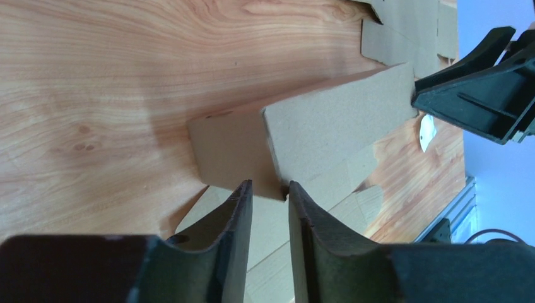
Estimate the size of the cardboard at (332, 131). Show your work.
Real size ~ 18.8 cm
Edge pixels: (199, 171), (413, 108)
Size in the image = sqrt((413 - 199)**2 + (171 - 108)**2) = 223 px
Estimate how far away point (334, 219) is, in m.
0.09
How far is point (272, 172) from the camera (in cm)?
14.6
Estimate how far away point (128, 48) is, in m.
0.18
